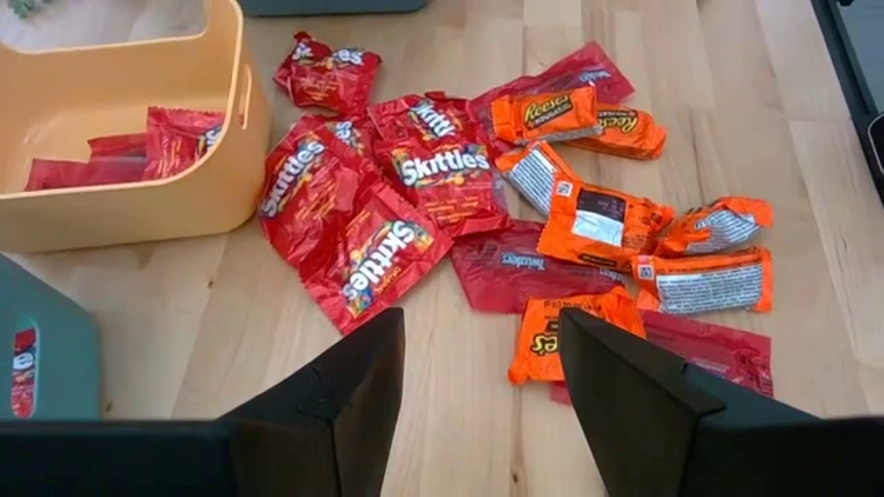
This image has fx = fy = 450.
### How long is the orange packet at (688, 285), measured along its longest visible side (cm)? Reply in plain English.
At full length, the orange packet at (688, 285) measures close to 7.3 cm.

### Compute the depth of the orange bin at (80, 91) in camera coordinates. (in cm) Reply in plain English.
Seen from the camera, the orange bin at (80, 91) lies at a depth of 31.7 cm.

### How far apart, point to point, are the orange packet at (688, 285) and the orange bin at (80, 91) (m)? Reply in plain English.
The Euclidean distance from the orange packet at (688, 285) to the orange bin at (80, 91) measures 0.424 m.

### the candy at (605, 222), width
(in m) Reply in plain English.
The real-world width of the candy at (605, 222) is close to 0.064 m.

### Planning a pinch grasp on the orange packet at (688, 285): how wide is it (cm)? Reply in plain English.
In reality, the orange packet at (688, 285) is 3.2 cm wide.

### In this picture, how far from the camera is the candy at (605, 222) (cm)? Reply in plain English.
The candy at (605, 222) lies at roughly 25.5 cm from the camera.

